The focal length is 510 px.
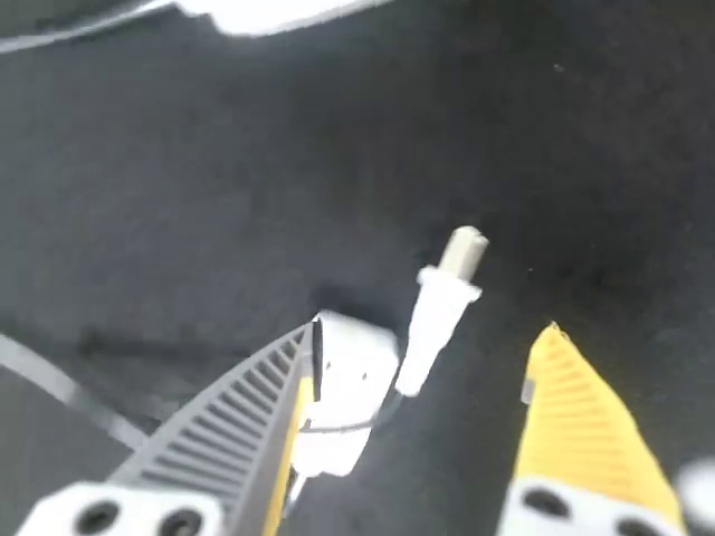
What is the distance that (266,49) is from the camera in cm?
14.8

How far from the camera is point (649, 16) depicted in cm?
14.0

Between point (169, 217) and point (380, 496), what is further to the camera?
point (380, 496)

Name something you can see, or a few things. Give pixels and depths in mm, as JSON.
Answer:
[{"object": "white block", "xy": [348, 386], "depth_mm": 163}, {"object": "small white two-prong plug", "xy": [440, 303], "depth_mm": 158}]

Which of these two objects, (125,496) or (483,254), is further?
(483,254)

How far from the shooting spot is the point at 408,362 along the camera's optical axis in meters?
0.172

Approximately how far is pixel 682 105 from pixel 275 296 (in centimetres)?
13.7

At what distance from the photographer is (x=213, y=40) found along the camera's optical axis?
0.148 meters

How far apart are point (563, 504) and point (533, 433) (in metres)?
0.020

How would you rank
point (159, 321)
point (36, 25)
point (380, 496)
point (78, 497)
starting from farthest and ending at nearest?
point (380, 496), point (159, 321), point (36, 25), point (78, 497)

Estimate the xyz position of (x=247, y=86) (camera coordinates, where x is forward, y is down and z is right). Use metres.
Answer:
(0.152, -0.052, -0.029)

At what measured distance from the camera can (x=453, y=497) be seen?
199 millimetres

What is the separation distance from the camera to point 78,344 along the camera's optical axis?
185 mm

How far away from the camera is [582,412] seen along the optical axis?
0.309 ft

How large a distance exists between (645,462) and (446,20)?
11.9 centimetres

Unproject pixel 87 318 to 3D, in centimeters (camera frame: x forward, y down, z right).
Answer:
(18.1, 2.0, -9.2)

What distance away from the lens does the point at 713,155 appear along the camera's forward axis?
15.2 centimetres
